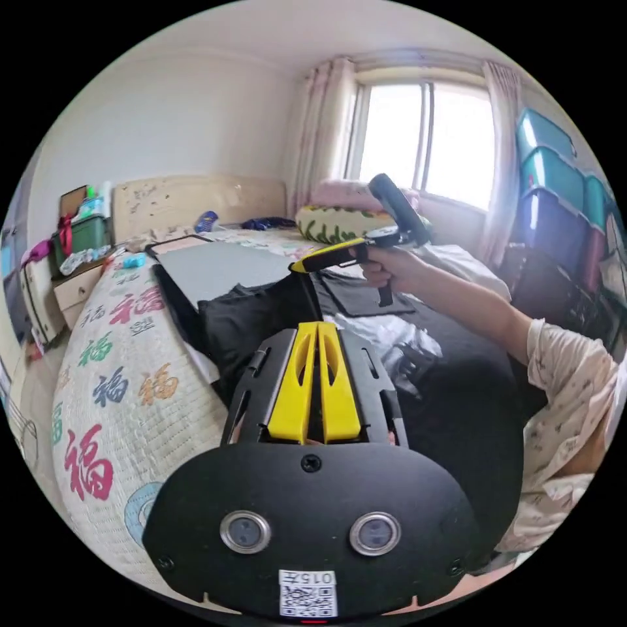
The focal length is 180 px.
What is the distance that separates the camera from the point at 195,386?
44.1 centimetres

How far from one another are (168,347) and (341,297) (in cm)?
79.6

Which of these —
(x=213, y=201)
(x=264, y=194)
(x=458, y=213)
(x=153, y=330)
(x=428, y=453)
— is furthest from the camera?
(x=264, y=194)

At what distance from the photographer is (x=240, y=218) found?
3.512 meters

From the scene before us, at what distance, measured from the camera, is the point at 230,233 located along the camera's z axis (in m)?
2.768

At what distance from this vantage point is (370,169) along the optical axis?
123.22 inches

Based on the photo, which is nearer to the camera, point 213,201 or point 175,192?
point 175,192

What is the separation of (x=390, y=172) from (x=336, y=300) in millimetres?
3914

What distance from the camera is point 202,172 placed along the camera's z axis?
2.396 m

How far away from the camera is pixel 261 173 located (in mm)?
3335

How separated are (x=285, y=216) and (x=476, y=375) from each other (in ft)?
16.424

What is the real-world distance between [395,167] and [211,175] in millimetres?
3739

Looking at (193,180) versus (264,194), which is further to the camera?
(264,194)

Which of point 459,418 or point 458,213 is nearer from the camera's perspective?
point 459,418

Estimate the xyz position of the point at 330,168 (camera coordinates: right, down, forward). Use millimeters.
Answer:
(310, -3181, 3074)

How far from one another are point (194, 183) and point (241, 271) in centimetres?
310.3

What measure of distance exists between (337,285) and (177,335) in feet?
2.785

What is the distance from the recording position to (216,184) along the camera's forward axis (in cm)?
275.6

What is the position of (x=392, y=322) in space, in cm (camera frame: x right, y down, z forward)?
(34.1, 0.6, 77.3)

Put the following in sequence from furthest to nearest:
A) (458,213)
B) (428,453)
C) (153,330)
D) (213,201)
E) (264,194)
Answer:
(264,194) → (213,201) → (458,213) → (153,330) → (428,453)

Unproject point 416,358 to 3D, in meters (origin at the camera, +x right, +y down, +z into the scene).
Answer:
(0.360, 0.133, 0.591)

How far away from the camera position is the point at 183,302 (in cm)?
77.9

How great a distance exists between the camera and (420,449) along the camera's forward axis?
33.3 centimetres
